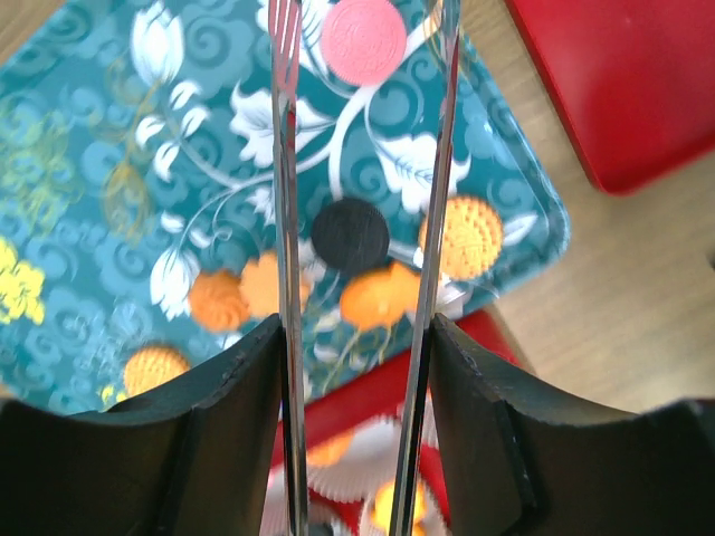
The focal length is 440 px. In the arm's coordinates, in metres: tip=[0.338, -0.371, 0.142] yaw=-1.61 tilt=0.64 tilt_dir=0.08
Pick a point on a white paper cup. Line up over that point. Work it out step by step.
White paper cup: pixel (353, 479)
Where the gripper would land: (373, 256)
Offset right in the picture ≈ -0.013 m
Offset up in the picture ≈ -0.154 m
Picture right, in the arm's axes = (cos(yaw), sin(yaw)) = (cos(-1.61), sin(-1.61)) = (-0.039, -0.999)
Picture up, in the arm's axes = (-sin(yaw), cos(yaw)) = (0.999, -0.039)
Move = offset right × picture right + offset up × picture up = -0.013 × (-0.039, -0.999) + (-0.154) × (0.999, -0.039) = (-0.153, 0.019) m
New position = tip + move = (0.338, -0.371) + (-0.153, 0.019) = (0.185, -0.352) m
Distance to move = √((-0.153)² + 0.019²) = 0.154 m
Lined up before the move (within 0.02 m)? 0.154 ≥ 0.02, so no
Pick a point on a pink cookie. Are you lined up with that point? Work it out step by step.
Pink cookie: pixel (363, 41)
Where the gripper would land: (373, 256)
Offset right in the picture ≈ -0.006 m
Offset up in the picture ≈ 0.115 m
Picture right, in the arm's axes = (cos(yaw), sin(yaw)) = (cos(-1.61), sin(-1.61)) = (-0.039, -0.999)
Picture up, in the arm's axes = (-sin(yaw), cos(yaw)) = (0.999, -0.039)
Move = offset right × picture right + offset up × picture up = -0.006 × (-0.039, -0.999) + 0.115 × (0.999, -0.039) = (0.115, 0.002) m
New position = tip + move = (0.338, -0.371) + (0.115, 0.002) = (0.453, -0.369) m
Distance to move = √(0.115² + 0.002²) = 0.115 m
Lined up (within 0.02 m)? 0.115 ≥ 0.02, so no
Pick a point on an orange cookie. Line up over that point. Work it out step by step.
Orange cookie: pixel (473, 237)
Where the gripper would land: (373, 256)
Offset right in the picture ≈ 0.057 m
Offset up in the picture ≈ 0.011 m
Picture right, in the arm's axes = (cos(yaw), sin(yaw)) = (cos(-1.61), sin(-1.61)) = (-0.039, -0.999)
Picture up, in the arm's axes = (-sin(yaw), cos(yaw)) = (0.999, -0.039)
Move = offset right × picture right + offset up × picture up = 0.057 × (-0.039, -0.999) + 0.011 × (0.999, -0.039) = (0.009, -0.057) m
New position = tip + move = (0.338, -0.371) + (0.009, -0.057) = (0.347, -0.428) m
Distance to move = √(0.009² + (-0.057)²) = 0.058 m
Lined up before the move (within 0.02 m)? 0.058 ≥ 0.02, so no
